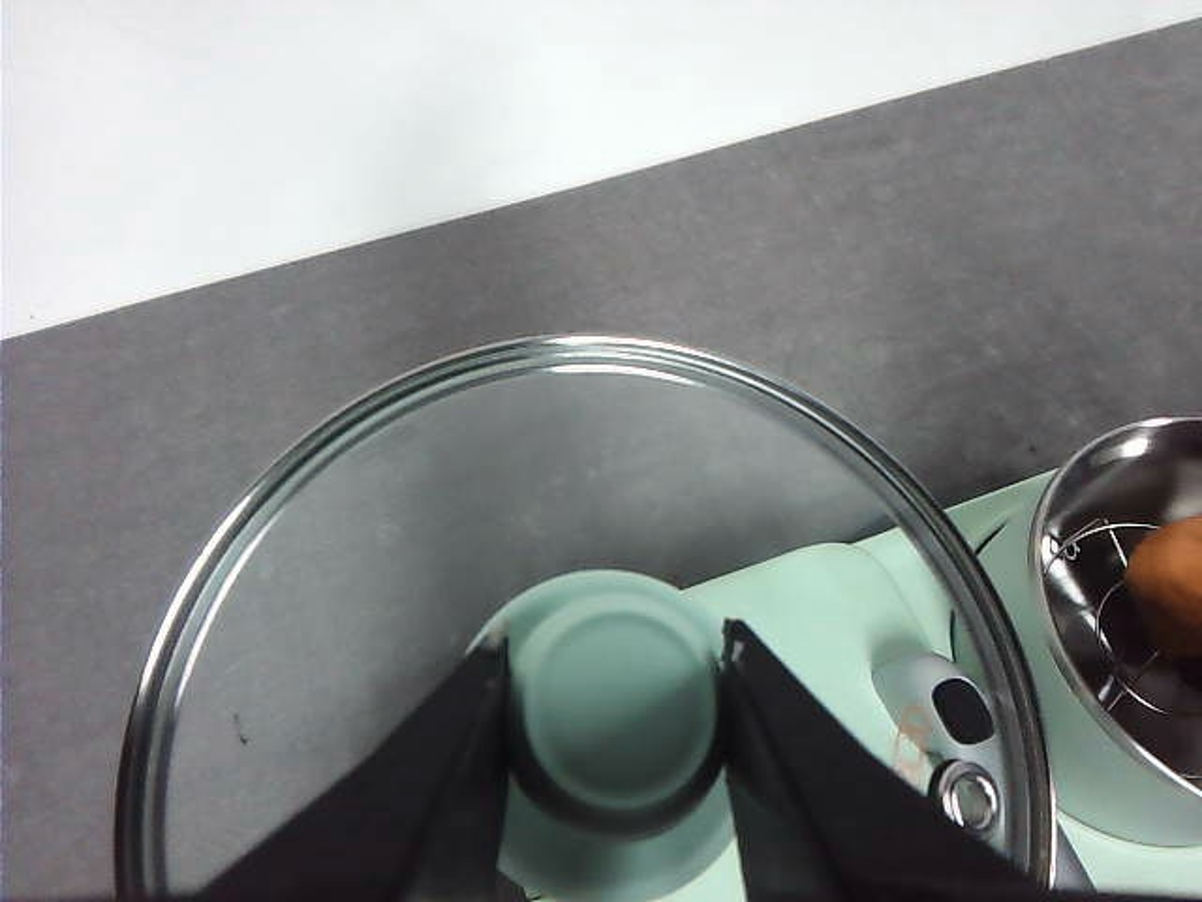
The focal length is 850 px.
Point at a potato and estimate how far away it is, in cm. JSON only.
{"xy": [1172, 585], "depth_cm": 34.7}
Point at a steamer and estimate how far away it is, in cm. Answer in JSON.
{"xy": [1107, 472], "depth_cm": 35.5}
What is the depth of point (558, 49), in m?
0.497
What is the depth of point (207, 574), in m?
0.153
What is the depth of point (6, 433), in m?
0.494
